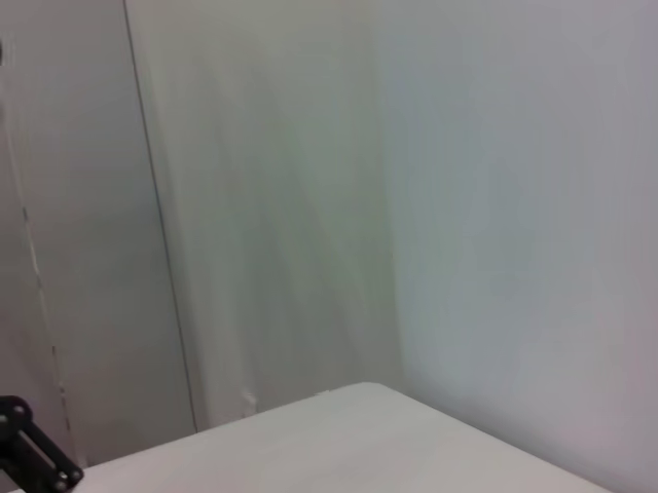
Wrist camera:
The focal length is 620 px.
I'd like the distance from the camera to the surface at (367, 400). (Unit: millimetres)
782 millimetres
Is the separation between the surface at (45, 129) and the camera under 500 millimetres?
No
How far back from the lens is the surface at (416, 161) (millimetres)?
666 millimetres
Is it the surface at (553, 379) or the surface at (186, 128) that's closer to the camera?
The surface at (553, 379)
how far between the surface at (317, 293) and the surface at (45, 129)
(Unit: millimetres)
743 millimetres
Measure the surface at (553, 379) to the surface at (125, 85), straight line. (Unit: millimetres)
1119 millimetres
